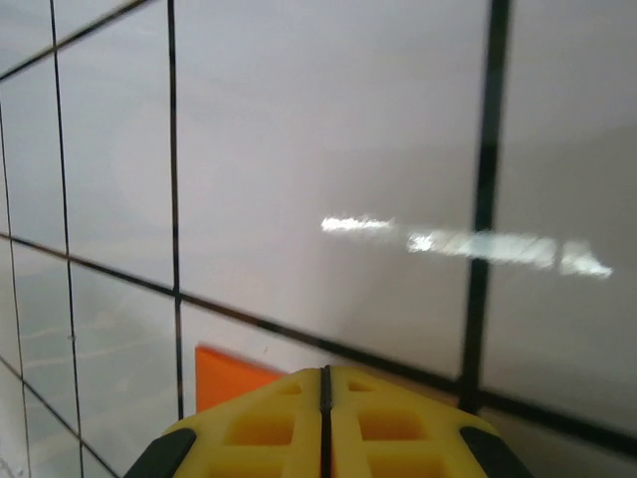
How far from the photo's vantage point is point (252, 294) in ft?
0.367

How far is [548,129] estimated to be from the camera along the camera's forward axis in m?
0.063

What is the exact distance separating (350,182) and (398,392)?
4.5 cm

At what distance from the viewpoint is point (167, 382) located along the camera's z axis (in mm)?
146

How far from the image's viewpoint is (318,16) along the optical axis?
3.50 inches

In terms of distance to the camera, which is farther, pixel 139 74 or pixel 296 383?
pixel 139 74

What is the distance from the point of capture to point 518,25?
0.064m

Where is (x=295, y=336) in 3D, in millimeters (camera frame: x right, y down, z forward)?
(-6, 24, 103)

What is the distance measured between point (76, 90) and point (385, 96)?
0.518 feet

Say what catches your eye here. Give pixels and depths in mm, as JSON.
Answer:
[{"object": "paper", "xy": [222, 378], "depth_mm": 123}]

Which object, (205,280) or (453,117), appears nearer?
(453,117)

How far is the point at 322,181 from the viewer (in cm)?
9.2

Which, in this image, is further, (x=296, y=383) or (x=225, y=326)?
(x=225, y=326)

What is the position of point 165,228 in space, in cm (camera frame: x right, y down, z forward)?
(-5.3, -0.5, 13.7)

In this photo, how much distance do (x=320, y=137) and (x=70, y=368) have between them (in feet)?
0.667

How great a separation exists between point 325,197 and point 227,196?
3.6 cm

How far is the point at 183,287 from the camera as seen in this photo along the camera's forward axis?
0.438ft

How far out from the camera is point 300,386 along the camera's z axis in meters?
0.080
